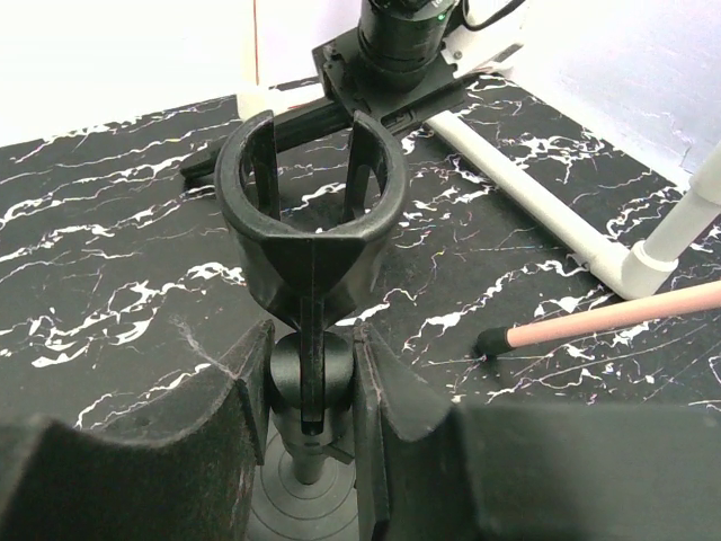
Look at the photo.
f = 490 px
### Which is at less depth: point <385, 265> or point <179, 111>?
Point <385, 265>

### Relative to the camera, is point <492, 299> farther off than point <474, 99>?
Nope

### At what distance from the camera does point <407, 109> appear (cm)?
38.9 centimeters

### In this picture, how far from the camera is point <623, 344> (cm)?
38.9 centimeters

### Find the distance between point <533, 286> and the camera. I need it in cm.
42.0 centimeters

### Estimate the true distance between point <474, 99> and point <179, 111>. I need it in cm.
36.4 centimeters

